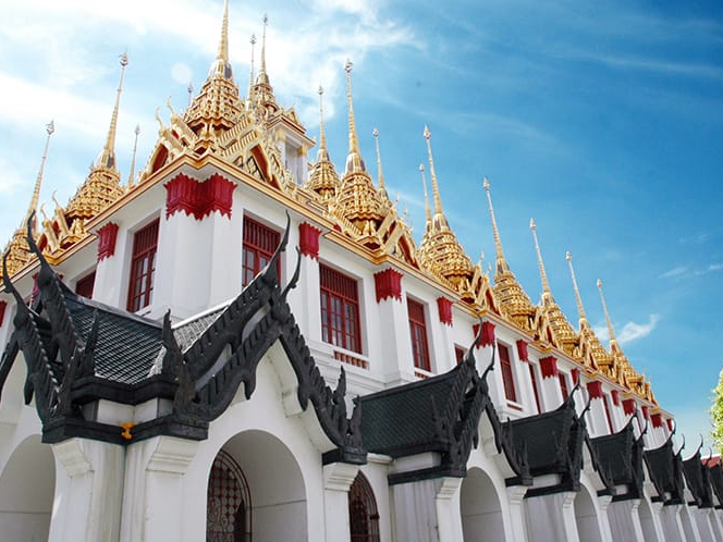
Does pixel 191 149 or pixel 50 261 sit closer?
pixel 191 149

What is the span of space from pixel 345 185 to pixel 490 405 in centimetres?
963

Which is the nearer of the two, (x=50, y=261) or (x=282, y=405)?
(x=282, y=405)

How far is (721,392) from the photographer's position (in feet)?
96.4

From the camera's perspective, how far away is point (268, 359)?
7406mm

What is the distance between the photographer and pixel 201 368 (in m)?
6.53

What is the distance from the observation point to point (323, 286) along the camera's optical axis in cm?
1499

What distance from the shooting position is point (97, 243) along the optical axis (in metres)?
14.5

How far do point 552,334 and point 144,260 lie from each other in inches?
695

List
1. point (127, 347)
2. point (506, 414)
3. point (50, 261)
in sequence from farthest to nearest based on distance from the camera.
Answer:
1. point (506, 414)
2. point (50, 261)
3. point (127, 347)

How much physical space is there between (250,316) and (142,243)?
7161 millimetres

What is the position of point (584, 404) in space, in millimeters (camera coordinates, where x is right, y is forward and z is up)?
(9660, 27635, -5783)

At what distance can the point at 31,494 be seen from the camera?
7.53m

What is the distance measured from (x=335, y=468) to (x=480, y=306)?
13350mm

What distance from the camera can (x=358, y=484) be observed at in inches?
387

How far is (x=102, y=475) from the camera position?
19.4 ft

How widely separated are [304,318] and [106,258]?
173 inches

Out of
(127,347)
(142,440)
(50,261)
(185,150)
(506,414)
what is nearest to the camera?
(142,440)

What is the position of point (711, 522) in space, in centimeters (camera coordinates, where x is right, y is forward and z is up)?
(1252, 2272, -901)

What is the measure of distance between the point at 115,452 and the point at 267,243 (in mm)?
7842

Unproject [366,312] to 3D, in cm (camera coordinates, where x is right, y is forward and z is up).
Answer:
(12, 1566, -103)

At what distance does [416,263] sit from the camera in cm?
1798

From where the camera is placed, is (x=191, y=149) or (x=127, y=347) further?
(x=191, y=149)
